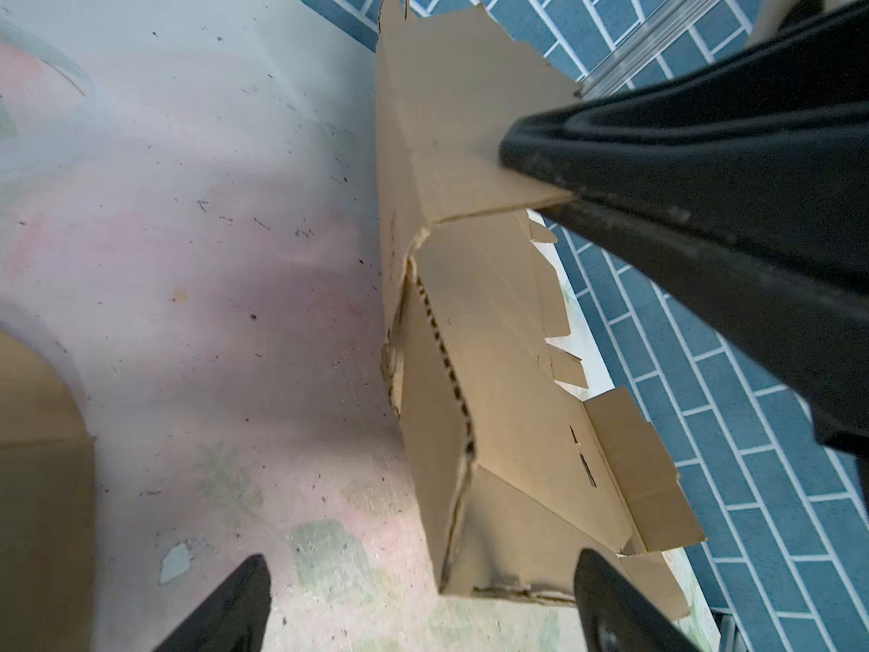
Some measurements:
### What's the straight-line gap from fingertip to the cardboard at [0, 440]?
Approximately 139 millimeters

